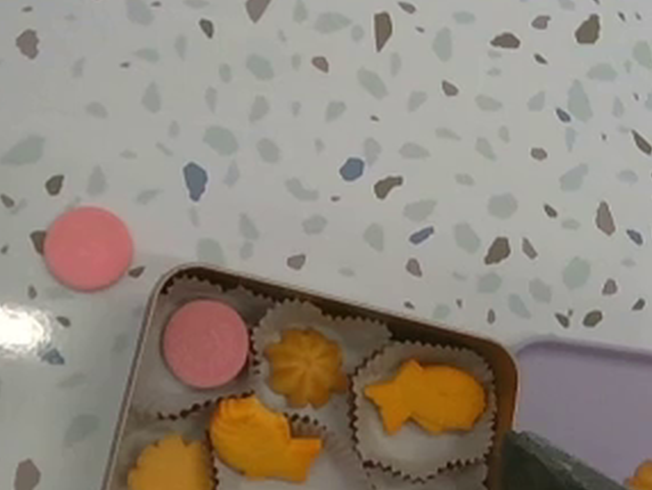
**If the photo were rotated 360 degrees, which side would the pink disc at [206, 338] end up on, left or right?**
left

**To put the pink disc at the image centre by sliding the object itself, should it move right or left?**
right

